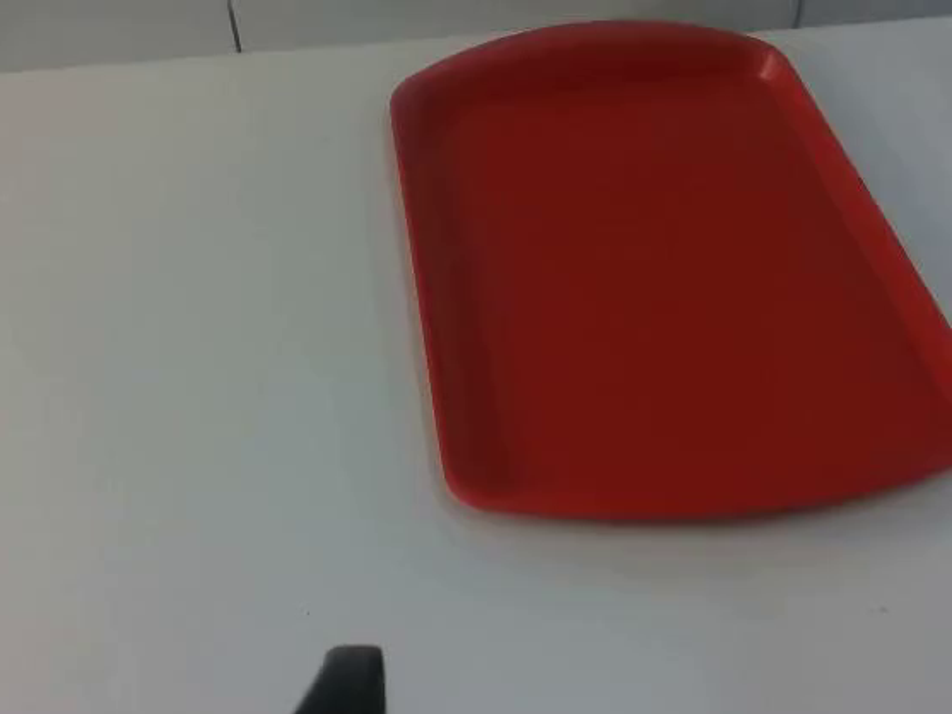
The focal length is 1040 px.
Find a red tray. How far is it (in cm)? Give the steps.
Location: (681, 316)
Edges: (420, 304), (894, 235)
Size in the image = √((894 − 420)² + (304 − 235)²) = 479 px
Real size ≈ 25.6 cm
Distance from the camera = focal length × real size ÷ size in the image = 1040 × 25.6 ÷ 479 = 55.6 cm
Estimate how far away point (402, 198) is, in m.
0.597
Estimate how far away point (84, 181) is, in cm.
64.9
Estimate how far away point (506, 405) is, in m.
0.515
